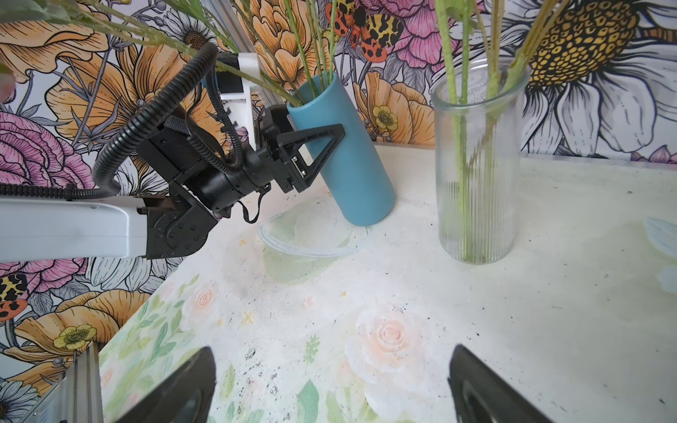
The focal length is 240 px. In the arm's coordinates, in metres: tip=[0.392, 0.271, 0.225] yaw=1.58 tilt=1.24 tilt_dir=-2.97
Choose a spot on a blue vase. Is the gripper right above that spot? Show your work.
Blue vase: pixel (353, 173)
Where the gripper would land: (421, 415)
Gap right in the image ~ -0.018 m
Gap up in the image ~ 0.249 m
Image right, in the arm's axes = (cos(yaw), sin(yaw)) = (cos(1.58), sin(1.58)) = (-0.009, 1.000)
Image up, in the arm's axes = (-sin(yaw), cos(yaw)) = (-1.000, -0.009)
Move = gap right * image right + gap up * image up = -0.018 * (-0.009, 1.000) + 0.249 * (-1.000, -0.009) = (-0.249, -0.020) m
Target = tip + move = (0.392, 0.271) + (-0.249, -0.020) = (0.143, 0.251) m
Length of the move = sqrt((-0.249)**2 + (-0.020)**2) = 0.250 m
Lined up (within 0.02 m)? 0.250 >= 0.02, so no
